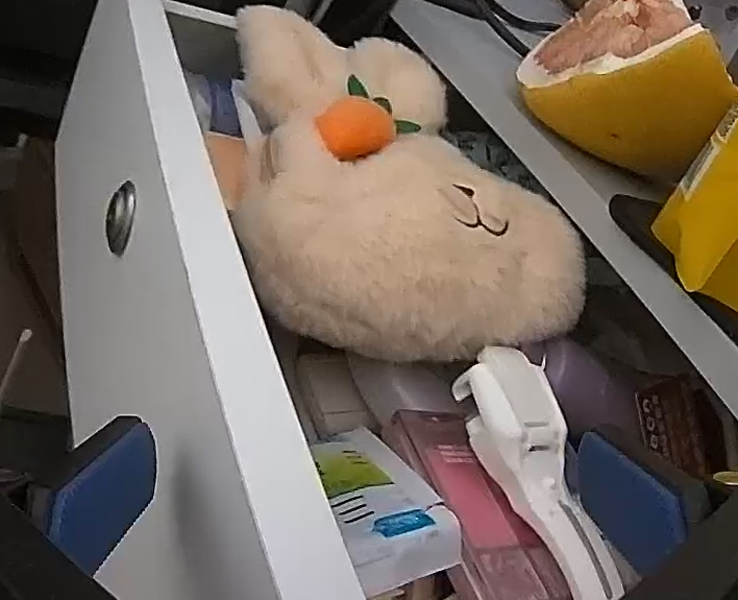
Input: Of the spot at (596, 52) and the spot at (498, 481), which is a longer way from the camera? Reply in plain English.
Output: The spot at (596, 52) is deeper.
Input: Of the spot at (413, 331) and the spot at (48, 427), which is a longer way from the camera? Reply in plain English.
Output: The spot at (48, 427) is deeper.
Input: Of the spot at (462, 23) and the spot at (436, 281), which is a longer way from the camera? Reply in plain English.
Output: The spot at (462, 23) is deeper.
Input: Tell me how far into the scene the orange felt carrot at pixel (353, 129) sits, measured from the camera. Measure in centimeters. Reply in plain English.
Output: I'd say 26.9 cm.
